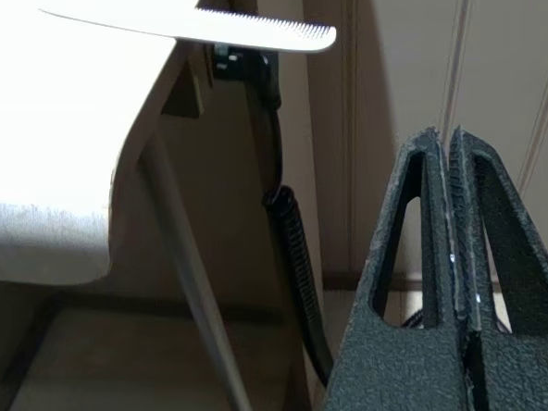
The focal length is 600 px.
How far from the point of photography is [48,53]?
0.358m

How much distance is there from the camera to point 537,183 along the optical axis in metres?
0.858

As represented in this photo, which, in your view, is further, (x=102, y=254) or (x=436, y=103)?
(x=436, y=103)

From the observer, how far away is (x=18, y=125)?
32.3 cm

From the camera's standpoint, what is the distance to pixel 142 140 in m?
0.336

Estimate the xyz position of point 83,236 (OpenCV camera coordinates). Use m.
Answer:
(-0.086, 0.013, 0.302)

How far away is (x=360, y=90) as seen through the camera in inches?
29.39

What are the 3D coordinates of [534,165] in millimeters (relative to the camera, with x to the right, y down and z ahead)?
(382, -59, 822)

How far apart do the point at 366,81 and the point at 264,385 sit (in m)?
0.590

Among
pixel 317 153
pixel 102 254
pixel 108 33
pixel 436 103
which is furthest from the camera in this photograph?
pixel 317 153

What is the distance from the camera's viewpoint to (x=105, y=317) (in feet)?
3.944

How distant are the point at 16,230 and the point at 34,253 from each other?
0.046 feet

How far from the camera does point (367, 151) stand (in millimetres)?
846

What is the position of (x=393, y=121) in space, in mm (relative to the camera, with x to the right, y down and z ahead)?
(162, -114, 786)

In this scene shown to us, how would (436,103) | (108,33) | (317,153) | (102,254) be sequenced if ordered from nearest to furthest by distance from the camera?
(102,254) → (108,33) → (436,103) → (317,153)

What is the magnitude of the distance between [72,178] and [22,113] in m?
0.051

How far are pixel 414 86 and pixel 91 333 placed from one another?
776 mm

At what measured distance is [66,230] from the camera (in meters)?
0.302

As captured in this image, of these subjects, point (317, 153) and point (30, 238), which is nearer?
point (30, 238)

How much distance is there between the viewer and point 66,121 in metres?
0.324

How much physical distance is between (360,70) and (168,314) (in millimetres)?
668

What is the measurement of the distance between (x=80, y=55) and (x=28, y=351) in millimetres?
951
